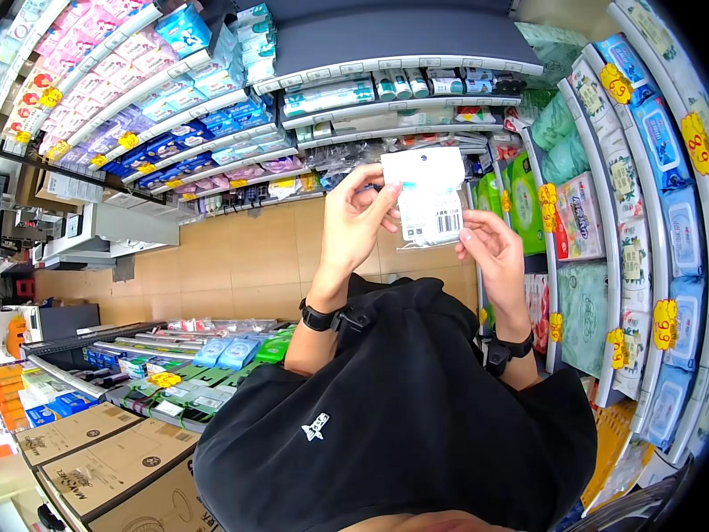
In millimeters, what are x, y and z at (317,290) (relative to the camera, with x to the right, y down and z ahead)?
(-47, 31, 343)

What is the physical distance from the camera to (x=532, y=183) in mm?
865

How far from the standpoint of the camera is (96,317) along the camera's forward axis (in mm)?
1738

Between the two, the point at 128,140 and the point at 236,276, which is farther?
the point at 236,276

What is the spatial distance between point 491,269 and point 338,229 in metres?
0.187

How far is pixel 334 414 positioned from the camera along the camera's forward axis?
27.3cm

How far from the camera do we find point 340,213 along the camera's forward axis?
0.308 metres

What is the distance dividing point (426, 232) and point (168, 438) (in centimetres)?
53.3

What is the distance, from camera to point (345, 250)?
313 mm

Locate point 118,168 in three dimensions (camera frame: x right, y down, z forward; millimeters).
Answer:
(-1062, -453, 844)

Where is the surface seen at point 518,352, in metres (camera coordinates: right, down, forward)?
(0.251, 0.128, 0.345)

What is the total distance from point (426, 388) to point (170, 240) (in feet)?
6.780

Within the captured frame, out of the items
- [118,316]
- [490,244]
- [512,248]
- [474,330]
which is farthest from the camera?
[118,316]

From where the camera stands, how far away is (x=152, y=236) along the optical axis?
61.55 inches

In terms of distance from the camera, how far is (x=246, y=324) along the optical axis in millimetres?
1532

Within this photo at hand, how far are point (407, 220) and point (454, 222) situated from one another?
5.8 centimetres

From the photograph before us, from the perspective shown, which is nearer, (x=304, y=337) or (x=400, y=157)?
(x=400, y=157)

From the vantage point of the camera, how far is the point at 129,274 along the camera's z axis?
1806 mm

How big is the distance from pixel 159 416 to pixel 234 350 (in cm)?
37.0

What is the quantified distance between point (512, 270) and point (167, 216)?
6.470 ft

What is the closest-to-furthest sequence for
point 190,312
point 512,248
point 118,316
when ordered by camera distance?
point 512,248 < point 190,312 < point 118,316

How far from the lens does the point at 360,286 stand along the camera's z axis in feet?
2.468

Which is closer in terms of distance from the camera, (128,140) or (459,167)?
(459,167)
